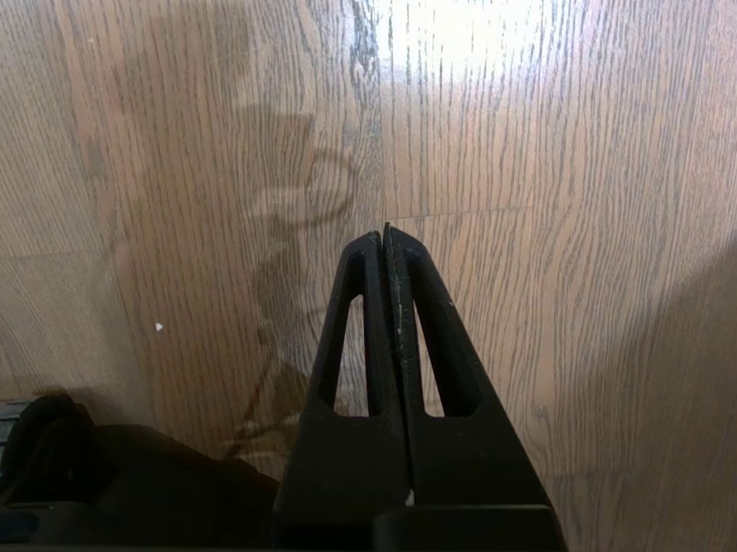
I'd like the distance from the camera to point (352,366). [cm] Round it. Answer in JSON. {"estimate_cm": 52}
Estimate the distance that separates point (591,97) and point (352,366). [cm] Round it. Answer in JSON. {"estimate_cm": 31}
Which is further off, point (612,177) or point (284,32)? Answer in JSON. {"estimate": "point (612,177)"}
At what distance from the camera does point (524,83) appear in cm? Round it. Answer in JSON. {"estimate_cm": 43}
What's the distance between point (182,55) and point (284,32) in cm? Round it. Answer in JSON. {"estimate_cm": 8}
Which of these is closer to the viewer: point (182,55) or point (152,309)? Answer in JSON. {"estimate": "point (182,55)"}
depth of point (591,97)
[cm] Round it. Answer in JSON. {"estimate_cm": 44}
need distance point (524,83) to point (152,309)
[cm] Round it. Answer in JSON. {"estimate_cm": 38}
